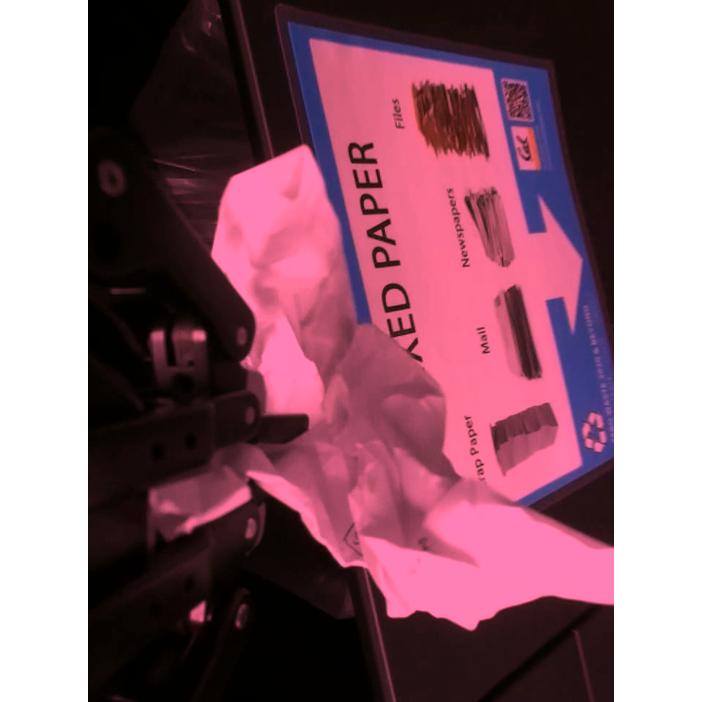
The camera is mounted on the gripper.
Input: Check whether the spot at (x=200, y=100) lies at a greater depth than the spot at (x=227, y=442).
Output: Yep.
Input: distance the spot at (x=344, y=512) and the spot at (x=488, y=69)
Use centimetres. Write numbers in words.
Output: Thirty-two centimetres.
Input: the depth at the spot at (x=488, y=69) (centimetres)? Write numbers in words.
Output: Thirty-five centimetres.
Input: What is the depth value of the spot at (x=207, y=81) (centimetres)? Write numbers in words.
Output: Thirty-nine centimetres.
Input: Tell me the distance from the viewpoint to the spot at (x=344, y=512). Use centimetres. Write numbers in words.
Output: Fifteen centimetres.
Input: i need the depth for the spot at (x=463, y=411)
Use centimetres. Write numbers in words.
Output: Thirty centimetres.
